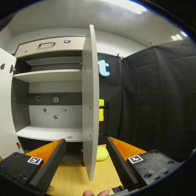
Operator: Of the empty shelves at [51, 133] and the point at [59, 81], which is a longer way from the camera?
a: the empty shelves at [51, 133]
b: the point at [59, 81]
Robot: b
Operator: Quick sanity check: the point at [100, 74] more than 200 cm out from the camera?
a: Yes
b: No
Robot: b
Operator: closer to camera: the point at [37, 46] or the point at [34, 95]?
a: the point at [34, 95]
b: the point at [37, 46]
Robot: b
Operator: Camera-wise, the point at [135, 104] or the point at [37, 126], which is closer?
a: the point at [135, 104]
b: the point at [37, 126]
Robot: b
